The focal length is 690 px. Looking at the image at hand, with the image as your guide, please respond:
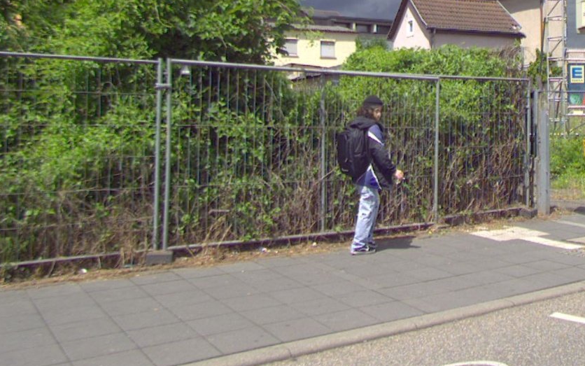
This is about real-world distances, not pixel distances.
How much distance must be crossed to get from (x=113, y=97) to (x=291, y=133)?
2014 mm

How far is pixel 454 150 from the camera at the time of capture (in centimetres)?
924

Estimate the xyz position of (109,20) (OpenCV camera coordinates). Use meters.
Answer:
(-1.87, -1.65, 7.64)

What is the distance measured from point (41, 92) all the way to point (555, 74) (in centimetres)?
1261

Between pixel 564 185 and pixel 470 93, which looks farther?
pixel 564 185

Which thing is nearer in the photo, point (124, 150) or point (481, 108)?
point (124, 150)

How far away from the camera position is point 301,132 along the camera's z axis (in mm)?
8311

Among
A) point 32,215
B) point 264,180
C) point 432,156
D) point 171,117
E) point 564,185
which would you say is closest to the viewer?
point 32,215

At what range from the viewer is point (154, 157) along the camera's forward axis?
7439mm

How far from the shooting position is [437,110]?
8765mm

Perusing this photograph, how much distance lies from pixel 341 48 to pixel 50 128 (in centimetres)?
4715

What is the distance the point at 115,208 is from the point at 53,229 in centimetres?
56

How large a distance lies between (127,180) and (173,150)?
1.78ft

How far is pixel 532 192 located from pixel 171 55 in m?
5.41

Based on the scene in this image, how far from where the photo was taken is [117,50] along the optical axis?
7832mm

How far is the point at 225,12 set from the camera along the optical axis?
7880 mm

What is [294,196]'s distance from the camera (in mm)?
8095

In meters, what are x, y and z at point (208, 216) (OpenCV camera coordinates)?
(-0.85, 0.33, 7.69)

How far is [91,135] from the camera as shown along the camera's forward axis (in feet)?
24.2

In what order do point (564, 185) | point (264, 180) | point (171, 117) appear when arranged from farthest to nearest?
1. point (564, 185)
2. point (264, 180)
3. point (171, 117)

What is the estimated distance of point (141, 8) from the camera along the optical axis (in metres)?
7.66

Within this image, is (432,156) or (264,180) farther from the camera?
(432,156)

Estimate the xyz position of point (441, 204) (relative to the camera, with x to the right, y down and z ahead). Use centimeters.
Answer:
(192, 29, 889)
